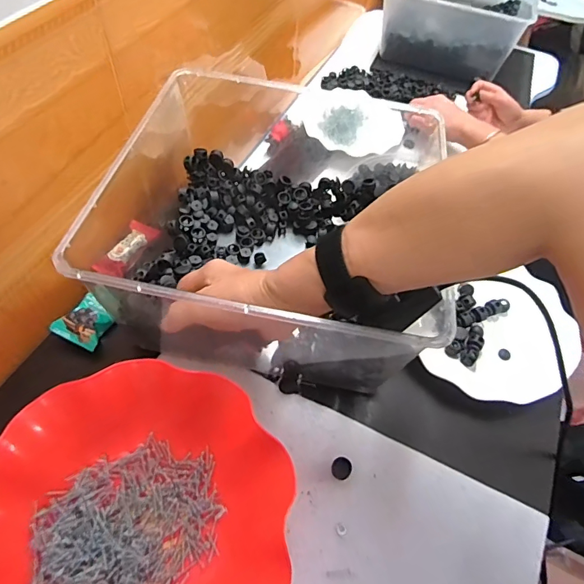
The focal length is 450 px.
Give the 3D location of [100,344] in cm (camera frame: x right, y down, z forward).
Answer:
(-19.8, 5.4, 45.9)

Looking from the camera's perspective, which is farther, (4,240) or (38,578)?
(4,240)

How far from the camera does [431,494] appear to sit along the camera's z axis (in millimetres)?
376

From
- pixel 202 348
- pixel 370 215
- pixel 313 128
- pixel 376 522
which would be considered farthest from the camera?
pixel 313 128

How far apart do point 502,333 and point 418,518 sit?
226 millimetres

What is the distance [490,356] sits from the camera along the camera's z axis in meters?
0.472

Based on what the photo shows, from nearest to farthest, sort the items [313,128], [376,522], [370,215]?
[370,215] → [376,522] → [313,128]

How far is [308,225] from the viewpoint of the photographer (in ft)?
1.803

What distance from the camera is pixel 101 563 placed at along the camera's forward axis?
1.048 ft

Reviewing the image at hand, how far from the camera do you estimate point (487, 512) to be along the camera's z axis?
369 millimetres

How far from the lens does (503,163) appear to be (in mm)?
235

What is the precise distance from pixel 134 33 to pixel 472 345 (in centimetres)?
45.6

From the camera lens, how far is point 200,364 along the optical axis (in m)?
0.434

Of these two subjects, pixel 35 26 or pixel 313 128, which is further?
pixel 313 128

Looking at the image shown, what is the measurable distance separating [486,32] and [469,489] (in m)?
0.868

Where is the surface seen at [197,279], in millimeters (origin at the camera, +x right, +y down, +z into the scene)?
(-84, -11, 394)

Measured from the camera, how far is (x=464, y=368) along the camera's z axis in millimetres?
454

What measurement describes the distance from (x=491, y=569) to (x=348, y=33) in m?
1.048

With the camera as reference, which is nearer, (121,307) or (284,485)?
(284,485)

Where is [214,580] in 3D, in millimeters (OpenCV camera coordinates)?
(-56, 208, 322)

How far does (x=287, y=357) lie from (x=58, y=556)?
241 millimetres

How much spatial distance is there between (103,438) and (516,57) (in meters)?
1.180

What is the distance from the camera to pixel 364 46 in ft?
3.265
